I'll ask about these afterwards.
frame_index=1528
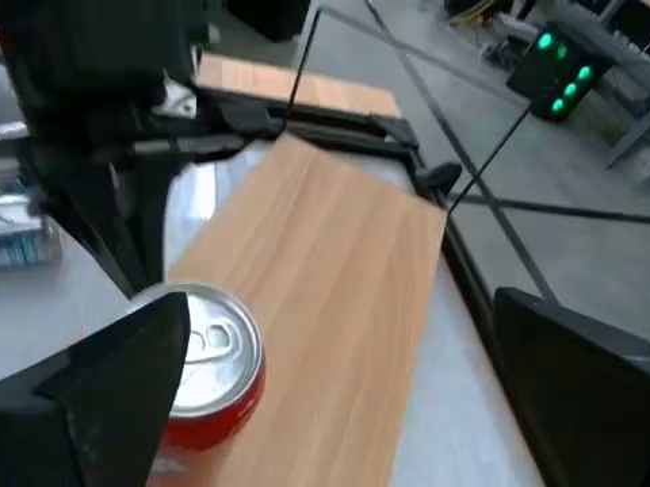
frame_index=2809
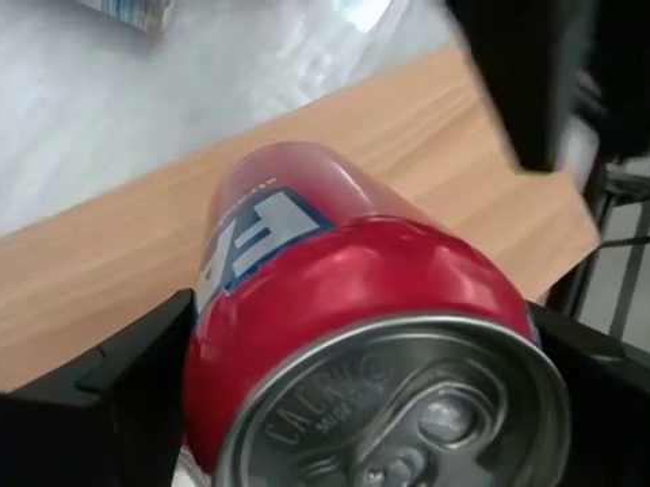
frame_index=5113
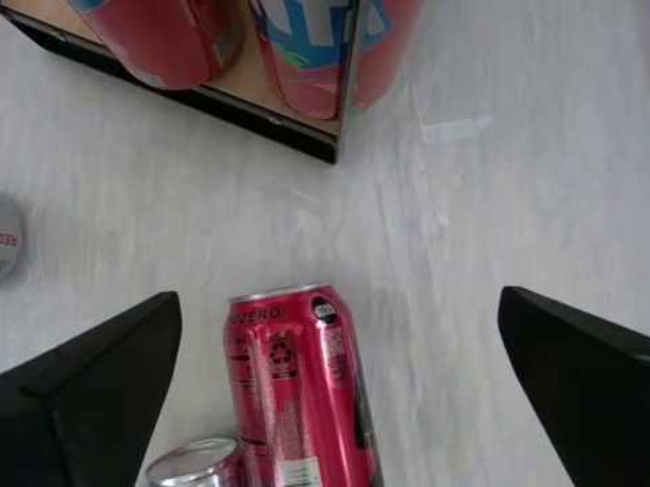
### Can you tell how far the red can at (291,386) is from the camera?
18.3 cm

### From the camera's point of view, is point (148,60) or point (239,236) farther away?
point (239,236)

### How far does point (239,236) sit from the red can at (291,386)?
10.3 cm

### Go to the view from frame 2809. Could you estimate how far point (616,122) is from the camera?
14.6 cm

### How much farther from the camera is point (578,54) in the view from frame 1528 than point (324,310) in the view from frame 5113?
263.5 cm

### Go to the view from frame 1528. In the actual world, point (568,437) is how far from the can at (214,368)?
11.7 cm

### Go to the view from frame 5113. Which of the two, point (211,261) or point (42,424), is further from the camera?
point (211,261)

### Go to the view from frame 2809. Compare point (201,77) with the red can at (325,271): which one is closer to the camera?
the red can at (325,271)

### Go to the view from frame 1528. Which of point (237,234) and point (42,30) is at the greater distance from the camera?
point (237,234)

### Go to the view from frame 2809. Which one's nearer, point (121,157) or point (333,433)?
point (333,433)

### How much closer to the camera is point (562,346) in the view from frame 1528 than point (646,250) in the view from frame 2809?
166.6 cm

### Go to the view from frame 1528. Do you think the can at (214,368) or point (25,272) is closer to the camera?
the can at (214,368)

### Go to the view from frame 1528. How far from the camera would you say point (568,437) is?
8.6 cm

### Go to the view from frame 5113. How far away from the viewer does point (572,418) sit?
8.8 cm

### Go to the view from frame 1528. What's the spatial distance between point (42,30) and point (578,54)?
334.5 cm

